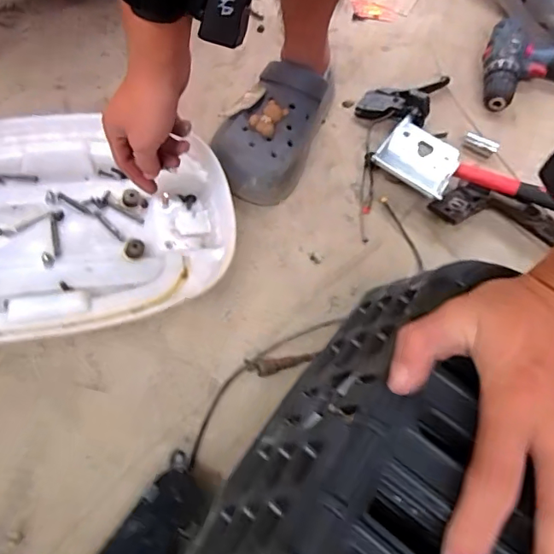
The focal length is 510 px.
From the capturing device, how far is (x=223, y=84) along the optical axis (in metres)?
0.719

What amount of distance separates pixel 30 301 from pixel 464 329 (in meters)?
0.355

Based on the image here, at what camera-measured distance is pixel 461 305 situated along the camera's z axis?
297 mm

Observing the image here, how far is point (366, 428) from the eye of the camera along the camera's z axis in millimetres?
281

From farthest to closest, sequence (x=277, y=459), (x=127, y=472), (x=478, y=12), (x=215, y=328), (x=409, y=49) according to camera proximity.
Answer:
(x=478, y=12) → (x=409, y=49) → (x=215, y=328) → (x=127, y=472) → (x=277, y=459)

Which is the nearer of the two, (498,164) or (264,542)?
(264,542)

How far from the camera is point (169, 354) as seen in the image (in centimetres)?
48.0

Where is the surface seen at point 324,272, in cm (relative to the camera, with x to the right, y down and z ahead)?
(4.9, -0.7, 56.5)

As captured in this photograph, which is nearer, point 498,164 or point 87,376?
point 87,376

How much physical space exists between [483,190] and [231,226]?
318 mm

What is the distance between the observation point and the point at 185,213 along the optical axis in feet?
1.809

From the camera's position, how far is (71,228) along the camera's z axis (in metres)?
0.509

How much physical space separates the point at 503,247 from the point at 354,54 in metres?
0.370

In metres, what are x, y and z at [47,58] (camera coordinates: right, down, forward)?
(-0.325, -0.309, 0.650)

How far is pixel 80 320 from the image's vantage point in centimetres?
44.6

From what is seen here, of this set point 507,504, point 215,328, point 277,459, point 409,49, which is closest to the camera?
point 507,504

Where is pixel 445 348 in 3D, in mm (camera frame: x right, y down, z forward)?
(84, 35, 284)

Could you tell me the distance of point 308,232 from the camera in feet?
1.926

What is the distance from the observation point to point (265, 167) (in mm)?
558

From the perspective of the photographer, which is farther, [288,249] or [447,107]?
[447,107]

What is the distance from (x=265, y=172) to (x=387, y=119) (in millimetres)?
227

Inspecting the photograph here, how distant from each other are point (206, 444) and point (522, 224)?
0.436 metres

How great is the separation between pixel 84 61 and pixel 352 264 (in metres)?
0.467
